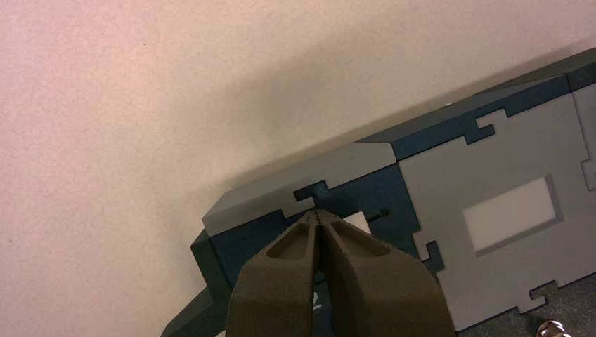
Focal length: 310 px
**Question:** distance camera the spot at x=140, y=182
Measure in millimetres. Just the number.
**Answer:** 222

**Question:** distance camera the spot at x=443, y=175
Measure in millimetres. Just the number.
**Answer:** 152

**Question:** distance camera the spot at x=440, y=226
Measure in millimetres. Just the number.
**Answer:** 155

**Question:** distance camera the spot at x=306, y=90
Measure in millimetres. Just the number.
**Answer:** 227

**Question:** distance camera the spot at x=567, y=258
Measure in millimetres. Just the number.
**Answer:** 163

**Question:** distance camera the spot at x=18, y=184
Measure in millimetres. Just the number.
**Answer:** 216

